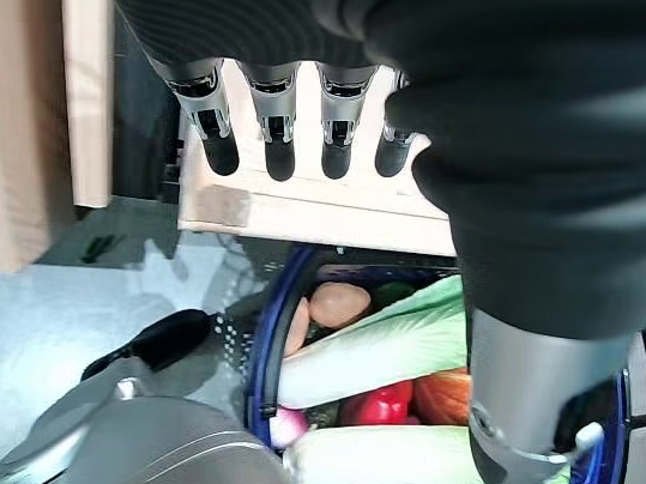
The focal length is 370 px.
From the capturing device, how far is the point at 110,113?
0.227 meters

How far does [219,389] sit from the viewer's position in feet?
2.152

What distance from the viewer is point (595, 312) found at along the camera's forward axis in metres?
0.054

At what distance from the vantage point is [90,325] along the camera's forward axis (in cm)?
60.7

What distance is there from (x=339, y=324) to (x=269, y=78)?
0.412 metres

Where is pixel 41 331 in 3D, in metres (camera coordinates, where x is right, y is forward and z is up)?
(-0.449, 0.583, -0.143)

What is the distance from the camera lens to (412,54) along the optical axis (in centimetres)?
5.5

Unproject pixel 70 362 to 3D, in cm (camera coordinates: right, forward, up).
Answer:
(-41.0, 59.3, -19.6)

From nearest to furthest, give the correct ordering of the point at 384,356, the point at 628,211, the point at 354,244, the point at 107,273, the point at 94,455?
the point at 628,211 < the point at 94,455 < the point at 354,244 < the point at 384,356 < the point at 107,273

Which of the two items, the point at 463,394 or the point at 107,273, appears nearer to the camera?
the point at 463,394

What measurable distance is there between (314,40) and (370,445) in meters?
0.439

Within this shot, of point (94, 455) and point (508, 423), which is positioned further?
point (94, 455)

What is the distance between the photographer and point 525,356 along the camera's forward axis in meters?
0.060

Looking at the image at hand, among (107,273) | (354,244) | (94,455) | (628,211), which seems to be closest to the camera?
(628,211)

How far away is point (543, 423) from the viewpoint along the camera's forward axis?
0.207 ft

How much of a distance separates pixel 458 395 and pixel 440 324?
0.384 ft

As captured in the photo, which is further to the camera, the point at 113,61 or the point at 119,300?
the point at 119,300

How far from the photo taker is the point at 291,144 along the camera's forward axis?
0.560 feet

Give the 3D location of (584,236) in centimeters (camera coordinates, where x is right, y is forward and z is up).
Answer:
(3.3, 4.9, 0.1)

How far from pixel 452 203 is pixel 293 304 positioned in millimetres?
303

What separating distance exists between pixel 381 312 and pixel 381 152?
13.01 inches

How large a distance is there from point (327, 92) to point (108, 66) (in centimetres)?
14.2

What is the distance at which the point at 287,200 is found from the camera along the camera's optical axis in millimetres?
279
